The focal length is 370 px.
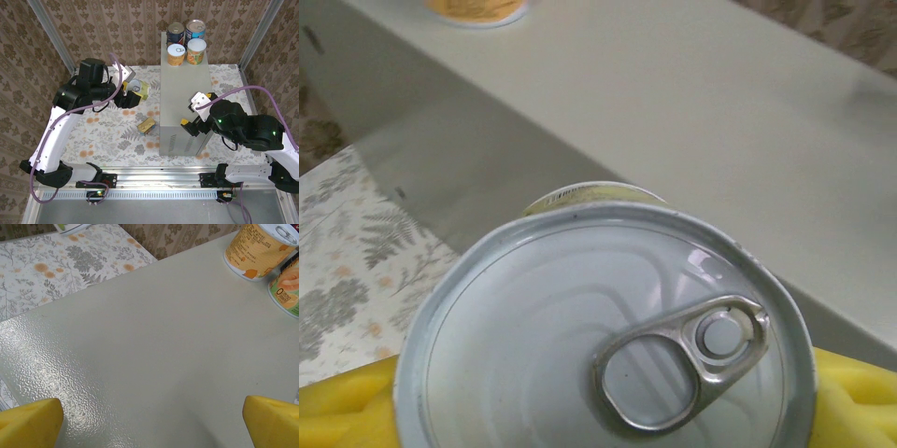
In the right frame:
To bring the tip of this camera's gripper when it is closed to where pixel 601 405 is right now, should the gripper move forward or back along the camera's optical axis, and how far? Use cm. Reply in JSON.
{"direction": "back", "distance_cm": 2.7}

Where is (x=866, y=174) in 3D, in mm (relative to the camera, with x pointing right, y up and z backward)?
(150, 28, -204)

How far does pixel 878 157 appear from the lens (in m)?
0.213

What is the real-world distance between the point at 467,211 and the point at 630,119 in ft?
0.719

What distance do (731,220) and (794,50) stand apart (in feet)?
0.563

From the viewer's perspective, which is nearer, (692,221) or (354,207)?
(692,221)

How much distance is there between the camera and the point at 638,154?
0.190 meters

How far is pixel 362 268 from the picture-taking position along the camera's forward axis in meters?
0.488

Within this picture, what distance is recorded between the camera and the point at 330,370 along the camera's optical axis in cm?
42.2

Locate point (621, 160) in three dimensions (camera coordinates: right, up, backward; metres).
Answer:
(0.011, 0.032, -0.186)

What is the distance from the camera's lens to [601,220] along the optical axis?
6.7 cm

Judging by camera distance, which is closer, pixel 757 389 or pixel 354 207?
pixel 757 389

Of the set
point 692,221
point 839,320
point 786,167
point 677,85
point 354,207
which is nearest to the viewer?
point 692,221

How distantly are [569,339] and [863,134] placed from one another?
0.241 m

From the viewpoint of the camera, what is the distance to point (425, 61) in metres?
0.216

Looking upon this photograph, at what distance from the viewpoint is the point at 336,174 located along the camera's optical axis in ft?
1.828

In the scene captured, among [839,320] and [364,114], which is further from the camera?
[364,114]

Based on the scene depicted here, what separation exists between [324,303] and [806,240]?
541mm

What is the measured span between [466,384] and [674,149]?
0.160 m

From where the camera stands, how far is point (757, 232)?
0.569ft

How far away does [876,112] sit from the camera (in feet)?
0.775

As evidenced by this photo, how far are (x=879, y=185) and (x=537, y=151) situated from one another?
0.193m

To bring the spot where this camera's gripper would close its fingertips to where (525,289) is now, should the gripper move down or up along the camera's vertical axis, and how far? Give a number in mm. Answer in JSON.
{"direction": "up", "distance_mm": 22}

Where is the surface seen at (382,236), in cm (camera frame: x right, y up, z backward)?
(-31.2, -1.7, -51.5)

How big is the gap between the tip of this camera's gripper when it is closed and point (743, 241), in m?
0.103

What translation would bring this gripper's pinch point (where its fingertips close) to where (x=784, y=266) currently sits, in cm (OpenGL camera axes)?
(8.2, 1.5, -7.2)

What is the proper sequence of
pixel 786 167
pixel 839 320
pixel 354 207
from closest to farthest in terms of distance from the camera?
1. pixel 839 320
2. pixel 786 167
3. pixel 354 207
